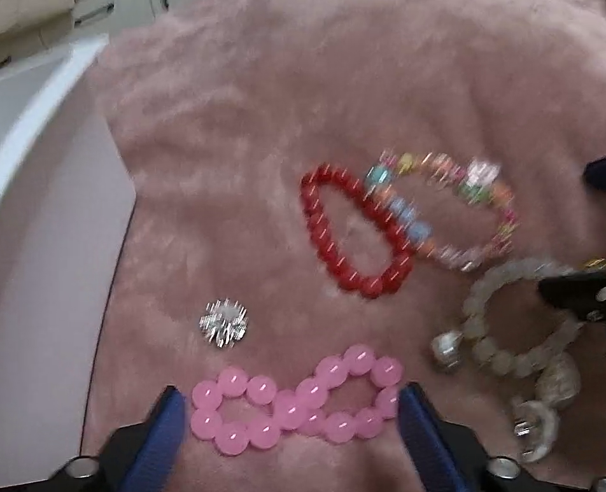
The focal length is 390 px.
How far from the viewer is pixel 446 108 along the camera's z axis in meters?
0.22

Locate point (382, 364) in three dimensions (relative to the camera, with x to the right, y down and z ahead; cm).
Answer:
(3.2, 4.6, 14.7)

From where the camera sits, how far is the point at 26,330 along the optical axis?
0.10 metres

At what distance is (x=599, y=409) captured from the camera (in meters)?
0.12

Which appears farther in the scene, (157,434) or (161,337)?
(161,337)

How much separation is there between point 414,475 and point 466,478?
0.204 ft

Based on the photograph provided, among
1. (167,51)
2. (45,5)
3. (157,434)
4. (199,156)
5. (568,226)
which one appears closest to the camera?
(157,434)

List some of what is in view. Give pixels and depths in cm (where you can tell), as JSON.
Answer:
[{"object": "white bead bracelet", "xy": [515, 324]}, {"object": "pink bead bracelet", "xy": [296, 408]}, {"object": "pink plush cloth", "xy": [347, 63], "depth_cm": 25.0}, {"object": "multicoloured charm bracelet", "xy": [458, 210]}, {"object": "red bead bracelet", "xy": [354, 229]}]

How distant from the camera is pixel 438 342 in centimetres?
15.2

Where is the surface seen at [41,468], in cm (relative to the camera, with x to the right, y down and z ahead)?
(-9.2, 7.5, 9.7)

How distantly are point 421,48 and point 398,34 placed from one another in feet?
0.08

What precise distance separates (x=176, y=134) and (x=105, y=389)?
0.16 meters

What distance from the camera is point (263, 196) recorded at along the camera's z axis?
20.7 cm

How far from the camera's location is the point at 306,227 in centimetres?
19.4

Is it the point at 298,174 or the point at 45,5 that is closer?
the point at 298,174

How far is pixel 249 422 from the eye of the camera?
0.13 meters

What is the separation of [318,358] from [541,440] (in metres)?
0.10

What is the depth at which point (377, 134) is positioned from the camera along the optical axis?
0.22m
